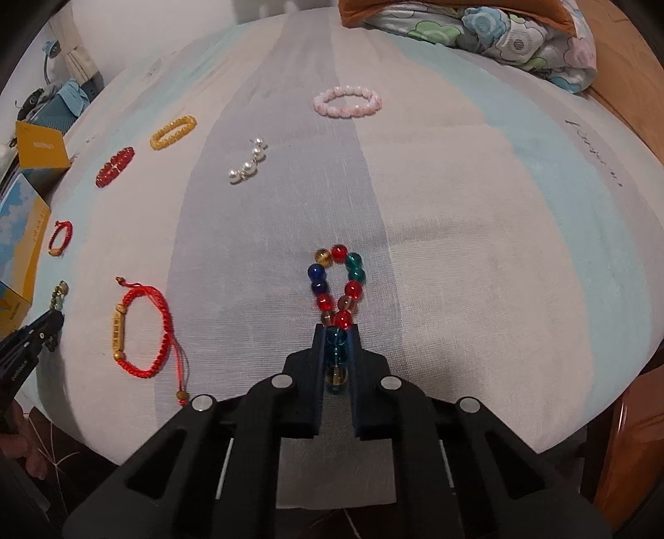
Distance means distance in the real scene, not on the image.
The point at <517, 253> to the point at <483, 394>, how far?
3.8 inches

distance from camera to the point at <517, 253>?
5.6 inches

In this picture, how far from the camera is the point at <489, 433>?
1.9 inches

From the viewpoint of this shot, is the point at <483, 394> under 3 inches away?
No

Tell me how far into the scene the point at <128, 202> sits, measured from the camera.
7.5 inches

